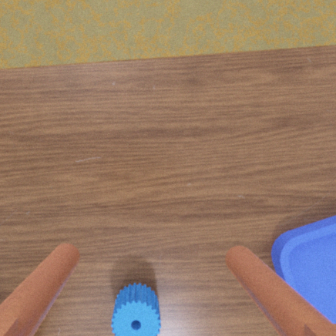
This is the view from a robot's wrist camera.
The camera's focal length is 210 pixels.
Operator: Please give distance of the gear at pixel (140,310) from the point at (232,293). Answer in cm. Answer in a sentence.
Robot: The distance is about 8.1 cm.
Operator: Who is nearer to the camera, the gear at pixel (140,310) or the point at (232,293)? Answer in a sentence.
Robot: The gear at pixel (140,310) is closer.
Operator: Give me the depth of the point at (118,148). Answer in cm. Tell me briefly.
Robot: 17.4 cm.
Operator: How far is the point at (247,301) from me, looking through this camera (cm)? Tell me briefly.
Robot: Close to 19.1 cm.
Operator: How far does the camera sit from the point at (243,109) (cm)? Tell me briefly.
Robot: 18.6 cm from the camera.
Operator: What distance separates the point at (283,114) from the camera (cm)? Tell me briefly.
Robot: Roughly 19.0 cm from the viewpoint.
